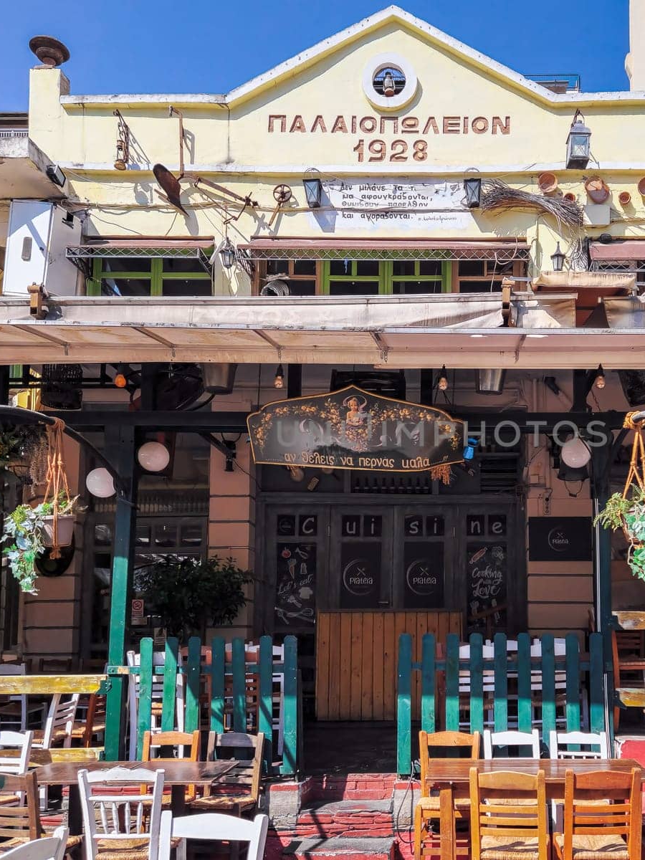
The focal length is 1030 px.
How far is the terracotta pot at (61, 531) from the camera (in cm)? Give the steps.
Edges: (60, 514), (60, 548)
Physical span ≈ 29.4 cm
Span in pixels = 548 - 514 = 34 px
Distance from the camera = focal length × physical span / span in pixels = 1030 × 29.4 / 34 = 890.6 cm
